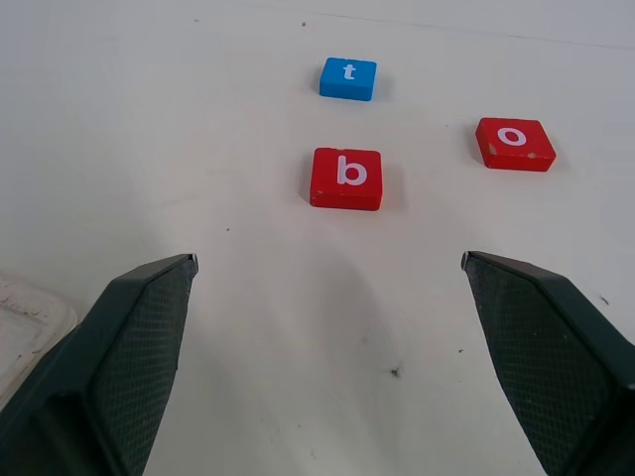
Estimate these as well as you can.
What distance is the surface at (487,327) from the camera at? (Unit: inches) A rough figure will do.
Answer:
about 4in
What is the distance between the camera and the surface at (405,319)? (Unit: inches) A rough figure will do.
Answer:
about 6in
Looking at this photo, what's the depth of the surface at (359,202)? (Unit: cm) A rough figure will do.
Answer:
about 18cm
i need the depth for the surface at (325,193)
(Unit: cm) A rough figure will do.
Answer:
about 18cm
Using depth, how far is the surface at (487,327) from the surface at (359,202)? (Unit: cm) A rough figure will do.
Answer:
about 10cm
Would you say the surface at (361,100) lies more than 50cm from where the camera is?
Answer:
nope
